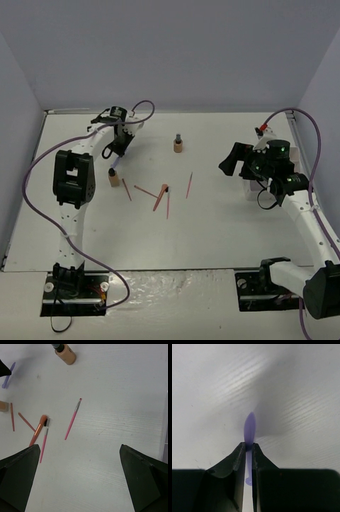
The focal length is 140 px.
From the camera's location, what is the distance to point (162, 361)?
11.51 inches

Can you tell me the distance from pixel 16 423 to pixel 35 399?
0.110 meters

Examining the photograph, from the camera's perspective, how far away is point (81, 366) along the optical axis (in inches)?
14.60

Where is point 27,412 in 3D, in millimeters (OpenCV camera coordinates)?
(-183, -51, 439)

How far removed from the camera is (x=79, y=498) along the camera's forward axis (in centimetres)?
34.5

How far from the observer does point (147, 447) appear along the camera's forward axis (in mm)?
292

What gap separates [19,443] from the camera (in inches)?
17.39

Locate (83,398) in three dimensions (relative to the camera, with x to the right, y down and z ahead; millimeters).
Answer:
(-2, -78, 361)

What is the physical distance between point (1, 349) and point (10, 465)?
616mm

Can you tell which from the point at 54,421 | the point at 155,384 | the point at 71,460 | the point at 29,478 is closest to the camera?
the point at 29,478

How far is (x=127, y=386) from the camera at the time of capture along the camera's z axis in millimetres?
318

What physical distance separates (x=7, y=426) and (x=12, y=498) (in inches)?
17.50

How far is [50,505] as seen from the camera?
0.377 m

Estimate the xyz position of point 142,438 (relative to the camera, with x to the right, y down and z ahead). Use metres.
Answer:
(0.125, 0.023, 0.296)

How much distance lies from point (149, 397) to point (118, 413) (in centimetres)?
7.3

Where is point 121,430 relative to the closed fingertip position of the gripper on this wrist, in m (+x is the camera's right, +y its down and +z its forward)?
(0.090, -0.014, 0.167)

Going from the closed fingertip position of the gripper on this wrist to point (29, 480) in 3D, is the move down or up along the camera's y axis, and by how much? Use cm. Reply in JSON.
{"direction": "down", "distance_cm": 2.6}

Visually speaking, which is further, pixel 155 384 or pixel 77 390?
pixel 77 390

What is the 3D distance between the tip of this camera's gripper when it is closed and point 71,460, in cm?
22.4

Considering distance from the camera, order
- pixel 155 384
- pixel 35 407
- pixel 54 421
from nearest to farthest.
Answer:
1. pixel 155 384
2. pixel 54 421
3. pixel 35 407

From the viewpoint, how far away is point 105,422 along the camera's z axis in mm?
332

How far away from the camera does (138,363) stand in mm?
312

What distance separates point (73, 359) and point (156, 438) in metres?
0.287

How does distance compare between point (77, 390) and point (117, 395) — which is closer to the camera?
point (117, 395)

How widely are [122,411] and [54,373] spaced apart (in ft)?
0.762

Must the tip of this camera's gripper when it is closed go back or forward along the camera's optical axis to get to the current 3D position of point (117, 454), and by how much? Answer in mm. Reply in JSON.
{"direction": "forward", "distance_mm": 166}

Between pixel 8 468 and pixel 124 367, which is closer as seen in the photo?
pixel 8 468
